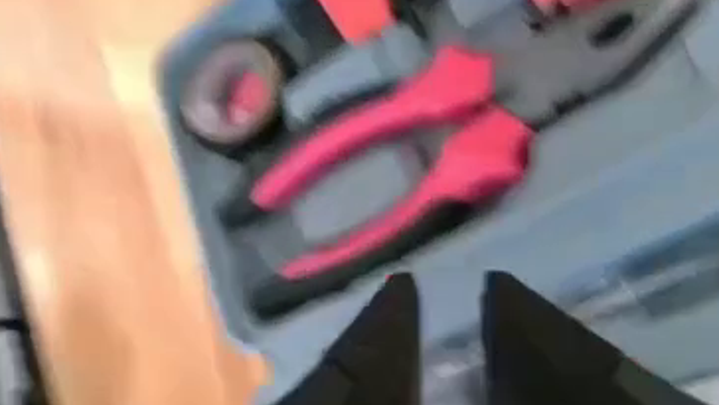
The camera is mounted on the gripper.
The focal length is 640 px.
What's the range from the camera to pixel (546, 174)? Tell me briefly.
Looks like 16.1 centimetres.

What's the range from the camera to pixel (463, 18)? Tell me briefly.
Looks like 18.3 centimetres.

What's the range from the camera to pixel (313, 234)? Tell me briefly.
Looks like 20.1 centimetres.

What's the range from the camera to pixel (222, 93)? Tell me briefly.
Looks like 22.6 centimetres.

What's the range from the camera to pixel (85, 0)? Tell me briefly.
Looks like 30.7 centimetres.

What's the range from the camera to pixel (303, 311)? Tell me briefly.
Looks like 19.6 centimetres.

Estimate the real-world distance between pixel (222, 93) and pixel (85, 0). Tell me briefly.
12.7 centimetres

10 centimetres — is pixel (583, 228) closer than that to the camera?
no

